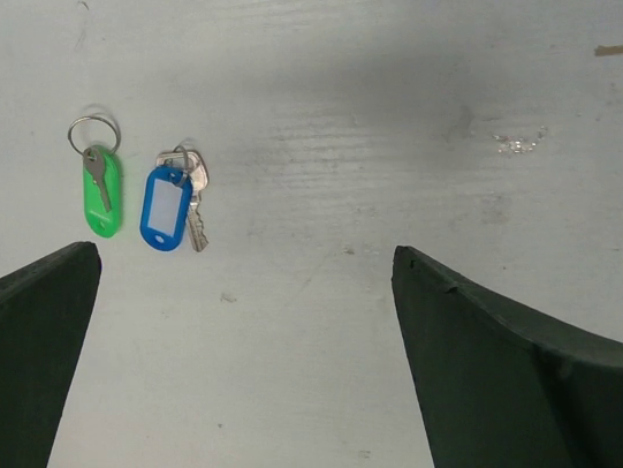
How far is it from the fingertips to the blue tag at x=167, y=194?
10.0 centimetres
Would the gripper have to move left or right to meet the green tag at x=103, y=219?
left
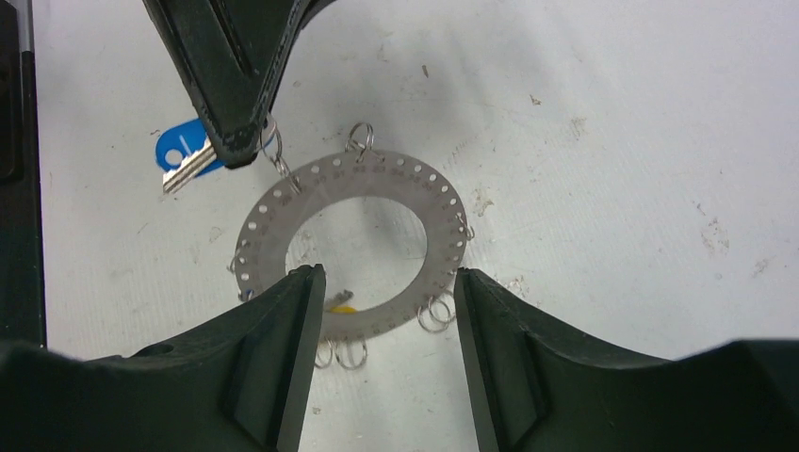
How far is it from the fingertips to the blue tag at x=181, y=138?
10.0 centimetres
